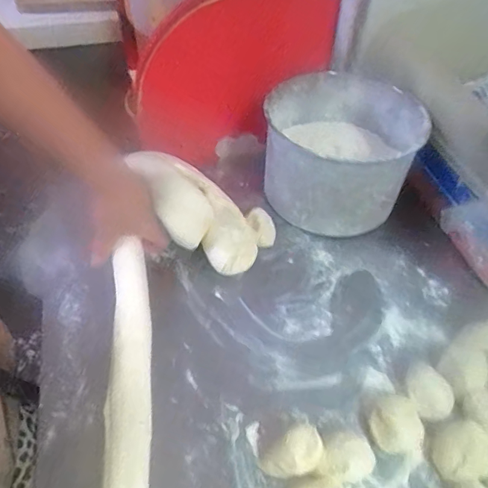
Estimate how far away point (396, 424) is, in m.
0.41
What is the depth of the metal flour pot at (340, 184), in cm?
62.4
